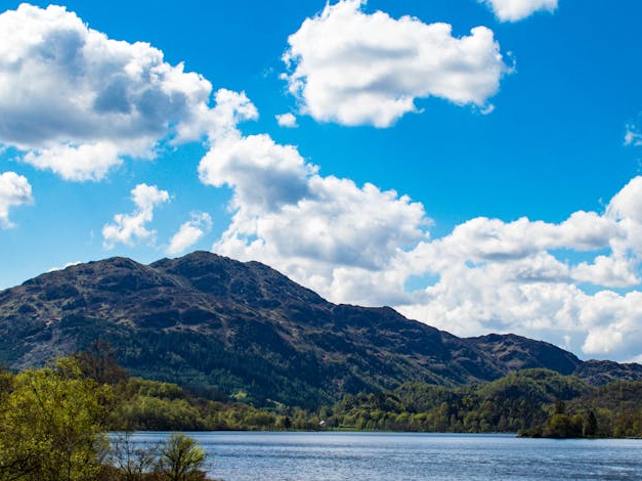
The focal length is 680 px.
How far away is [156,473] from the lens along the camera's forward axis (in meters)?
71.1

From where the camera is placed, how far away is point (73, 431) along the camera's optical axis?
150 ft

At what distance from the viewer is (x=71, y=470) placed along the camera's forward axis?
138 feet

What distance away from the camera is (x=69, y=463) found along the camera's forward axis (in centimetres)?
4200

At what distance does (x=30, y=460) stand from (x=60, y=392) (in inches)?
442

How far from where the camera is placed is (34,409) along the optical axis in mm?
46121

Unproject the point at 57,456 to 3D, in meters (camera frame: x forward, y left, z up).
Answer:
(41.66, 16.00, -13.28)

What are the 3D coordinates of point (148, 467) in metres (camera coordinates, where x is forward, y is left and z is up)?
(74.52, 18.85, -25.05)

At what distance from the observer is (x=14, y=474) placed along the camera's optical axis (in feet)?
133

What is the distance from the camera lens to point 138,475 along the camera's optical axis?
7190cm

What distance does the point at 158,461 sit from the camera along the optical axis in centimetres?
7272

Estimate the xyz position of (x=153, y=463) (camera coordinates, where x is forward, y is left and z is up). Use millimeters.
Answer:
(72356, 17861, -23882)

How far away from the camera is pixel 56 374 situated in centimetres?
5926
